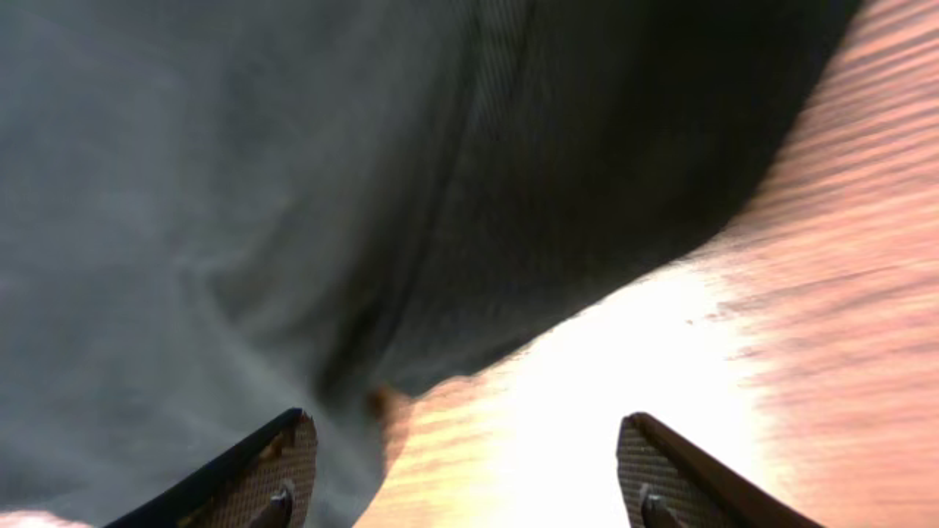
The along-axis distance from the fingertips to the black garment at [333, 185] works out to 4 centimetres.
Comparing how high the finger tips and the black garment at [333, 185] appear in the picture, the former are lower.
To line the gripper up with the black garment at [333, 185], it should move 3 centimetres left and 4 centimetres up.
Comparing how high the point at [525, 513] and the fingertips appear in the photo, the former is lower.
